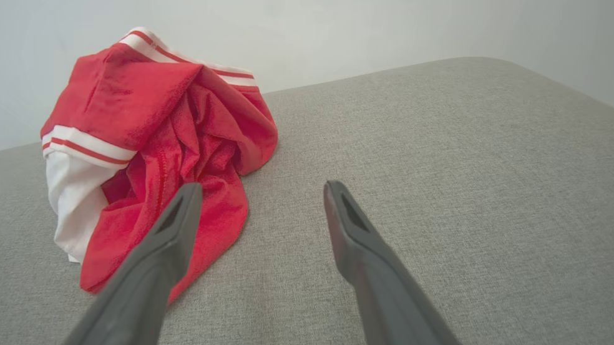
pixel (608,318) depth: 164 mm
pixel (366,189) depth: 251 mm
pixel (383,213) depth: 229 mm
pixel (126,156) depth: 195 mm
